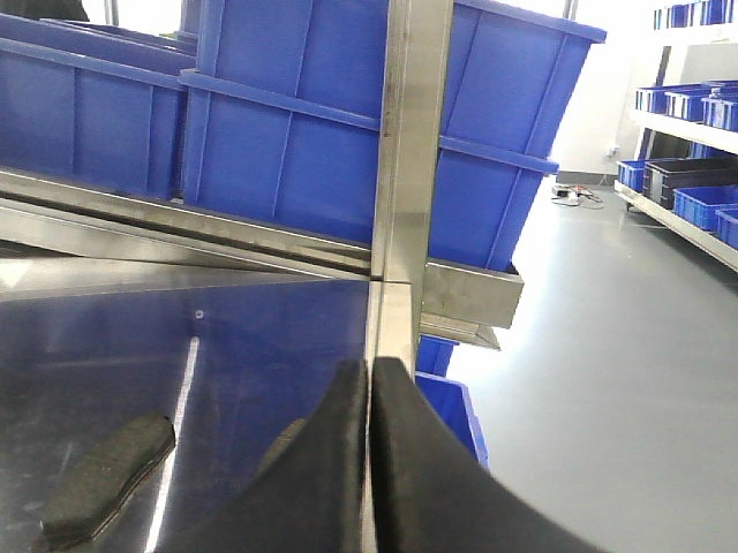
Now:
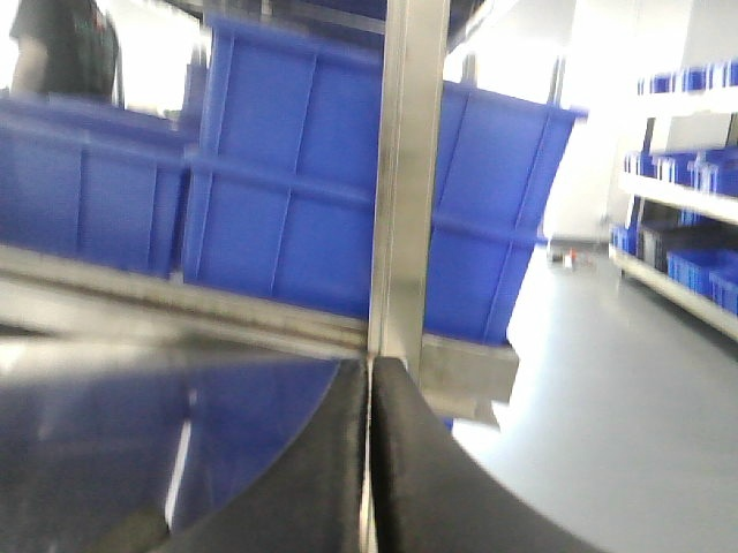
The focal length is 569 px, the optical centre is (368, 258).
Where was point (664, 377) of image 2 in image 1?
[663, 310]
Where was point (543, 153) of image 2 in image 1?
[556, 71]
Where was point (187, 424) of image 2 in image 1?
[193, 340]
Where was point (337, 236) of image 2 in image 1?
[340, 159]
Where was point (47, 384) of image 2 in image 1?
[51, 301]
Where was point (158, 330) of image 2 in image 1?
[160, 250]
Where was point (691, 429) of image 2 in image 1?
[686, 360]
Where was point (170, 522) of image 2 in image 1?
[176, 428]
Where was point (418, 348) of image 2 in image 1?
[421, 274]
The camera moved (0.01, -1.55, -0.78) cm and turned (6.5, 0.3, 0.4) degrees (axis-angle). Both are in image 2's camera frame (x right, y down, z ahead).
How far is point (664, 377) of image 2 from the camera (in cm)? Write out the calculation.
Match in image 1: (663, 310)
Lens distortion: small
Without the rotation = (663, 310) rotated by (-6.5, -0.3, -0.4) degrees = (665, 374)
Parallax in y = 374 - 377 = -3 px, too small to triangulate
Estimated depth ≈ 284.1 cm
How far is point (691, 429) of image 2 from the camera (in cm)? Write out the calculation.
Match in image 1: (686, 360)
Lens distortion: small
Without the rotation = (686, 360) rotated by (-6.5, -0.3, -0.4) degrees = (692, 426)
Parallax in y = 426 - 429 = -3 px, too small to triangulate
Estimated depth ≈ 235.9 cm
